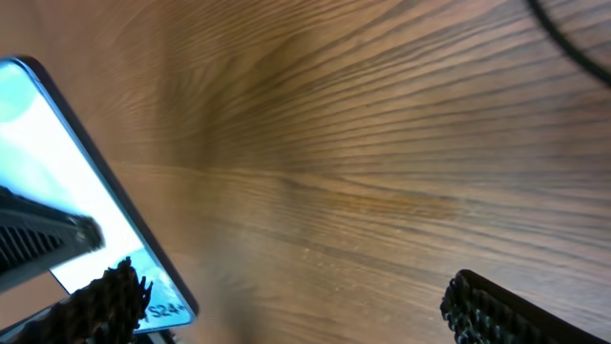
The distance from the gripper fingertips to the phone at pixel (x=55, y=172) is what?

13.0 cm

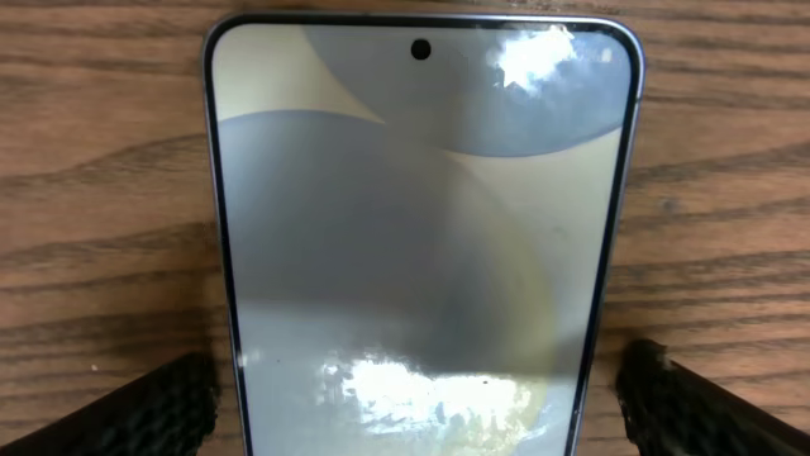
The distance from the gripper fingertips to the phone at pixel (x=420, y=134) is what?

5.5 cm

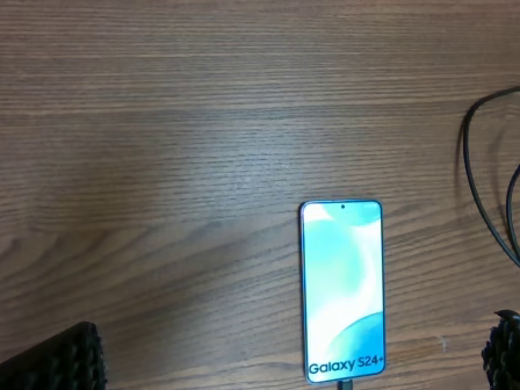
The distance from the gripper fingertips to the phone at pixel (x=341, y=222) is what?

23.9 cm

